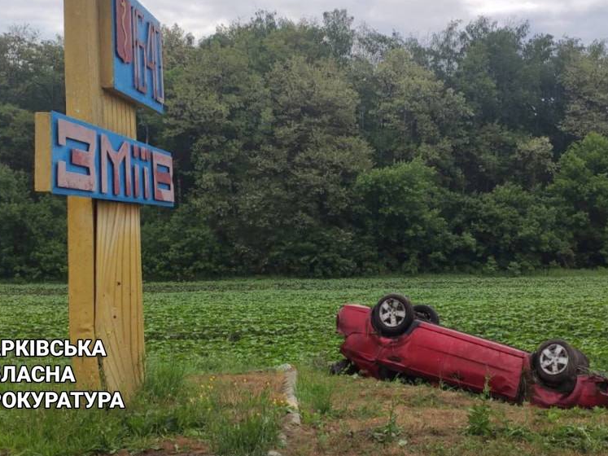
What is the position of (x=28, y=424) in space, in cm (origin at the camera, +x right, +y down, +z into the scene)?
(-182, 131, 476)

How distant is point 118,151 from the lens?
225 inches

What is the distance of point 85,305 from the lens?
18.0 ft

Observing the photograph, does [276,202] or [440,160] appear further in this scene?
[440,160]

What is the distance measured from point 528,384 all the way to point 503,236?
33.2m

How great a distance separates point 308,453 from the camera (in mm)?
4506

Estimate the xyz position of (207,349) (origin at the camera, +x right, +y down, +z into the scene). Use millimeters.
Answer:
(-1616, 2056, 11773)

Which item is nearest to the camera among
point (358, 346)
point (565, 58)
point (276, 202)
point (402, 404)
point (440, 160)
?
point (402, 404)

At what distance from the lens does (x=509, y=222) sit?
129 ft

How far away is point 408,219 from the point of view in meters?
38.4

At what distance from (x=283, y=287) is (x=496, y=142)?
80.9 feet

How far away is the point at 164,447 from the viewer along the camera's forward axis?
4.61 m

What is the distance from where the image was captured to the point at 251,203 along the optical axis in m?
37.1

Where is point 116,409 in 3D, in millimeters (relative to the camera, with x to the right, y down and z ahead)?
(-1367, 1335, 5207)

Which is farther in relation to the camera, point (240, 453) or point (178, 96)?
point (178, 96)

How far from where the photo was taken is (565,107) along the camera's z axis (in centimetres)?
5038

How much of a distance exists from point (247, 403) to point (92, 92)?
2.73 meters

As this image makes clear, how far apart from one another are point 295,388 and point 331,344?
4.97 meters

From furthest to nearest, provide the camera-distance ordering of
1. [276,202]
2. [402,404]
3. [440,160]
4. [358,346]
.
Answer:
[440,160] > [276,202] > [358,346] > [402,404]

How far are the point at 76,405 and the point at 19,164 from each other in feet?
140

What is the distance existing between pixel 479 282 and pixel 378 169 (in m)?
11.0

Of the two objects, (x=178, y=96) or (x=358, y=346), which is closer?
(x=358, y=346)

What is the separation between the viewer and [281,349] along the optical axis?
11274 mm
